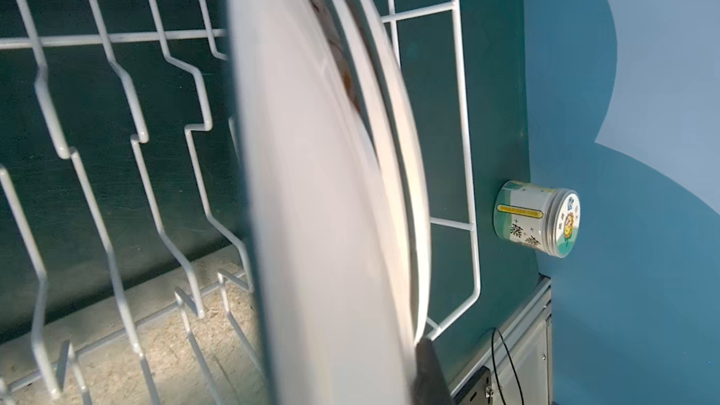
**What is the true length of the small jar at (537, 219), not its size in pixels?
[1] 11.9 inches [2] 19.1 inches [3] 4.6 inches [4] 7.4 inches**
3

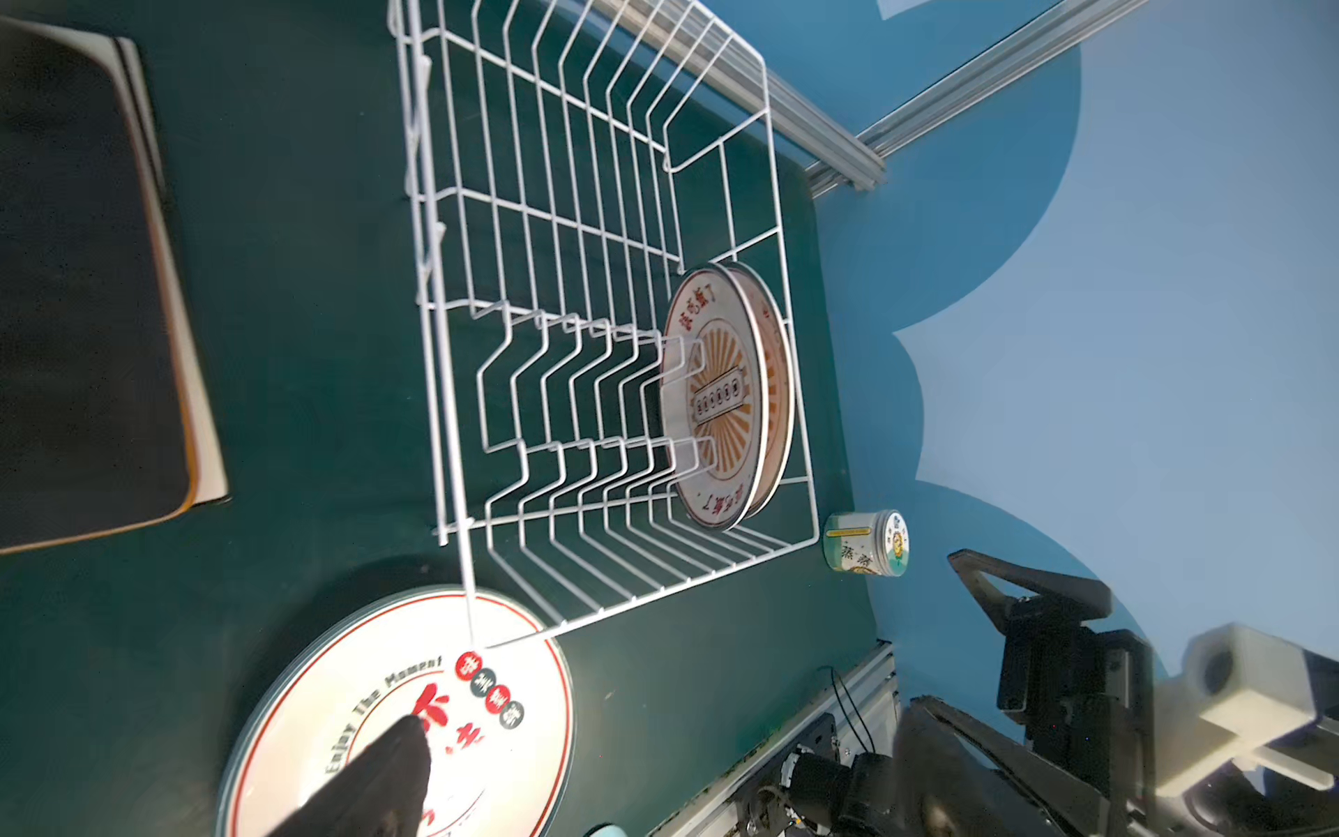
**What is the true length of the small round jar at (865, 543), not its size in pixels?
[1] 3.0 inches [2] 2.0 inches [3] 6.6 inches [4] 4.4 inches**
4

